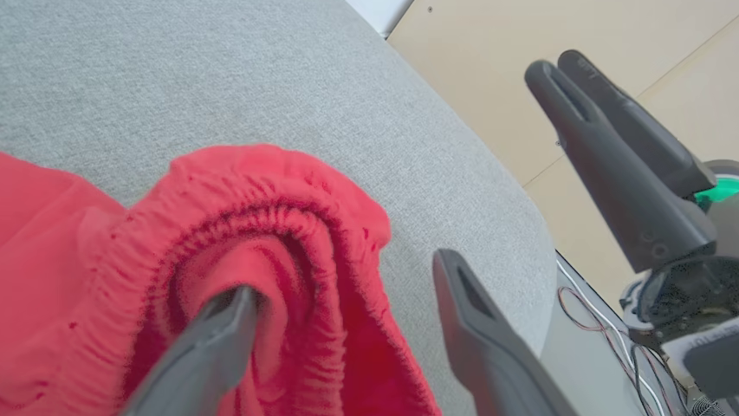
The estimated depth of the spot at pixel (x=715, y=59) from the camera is 82.3 cm.
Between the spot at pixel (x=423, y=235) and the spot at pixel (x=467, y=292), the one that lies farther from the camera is the spot at pixel (x=423, y=235).
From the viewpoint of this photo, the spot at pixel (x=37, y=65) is 18.7 cm away.
